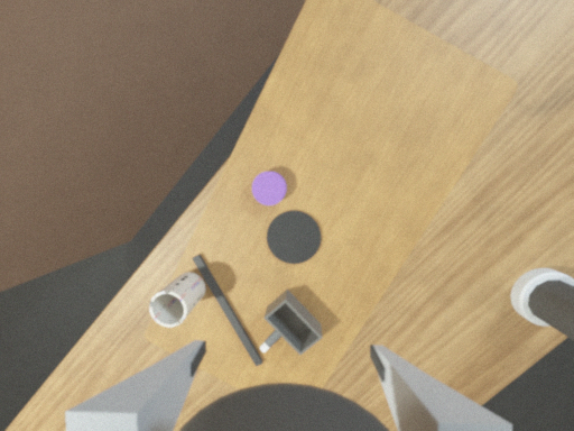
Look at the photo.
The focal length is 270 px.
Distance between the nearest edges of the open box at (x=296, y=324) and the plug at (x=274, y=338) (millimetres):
11
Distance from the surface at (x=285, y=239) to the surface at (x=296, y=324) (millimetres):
155
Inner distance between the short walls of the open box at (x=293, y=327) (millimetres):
80
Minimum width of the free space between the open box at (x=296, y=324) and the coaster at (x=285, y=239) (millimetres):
47
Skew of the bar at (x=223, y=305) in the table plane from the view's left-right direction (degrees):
62
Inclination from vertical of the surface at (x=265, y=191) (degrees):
90
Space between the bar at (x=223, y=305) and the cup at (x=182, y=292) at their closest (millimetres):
7
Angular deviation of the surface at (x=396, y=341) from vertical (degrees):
90
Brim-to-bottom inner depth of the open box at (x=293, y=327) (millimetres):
36
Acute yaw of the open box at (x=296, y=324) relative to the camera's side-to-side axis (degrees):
47
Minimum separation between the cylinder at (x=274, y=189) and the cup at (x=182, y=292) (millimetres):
175
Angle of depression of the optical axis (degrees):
80
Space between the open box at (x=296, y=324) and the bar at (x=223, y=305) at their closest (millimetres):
59
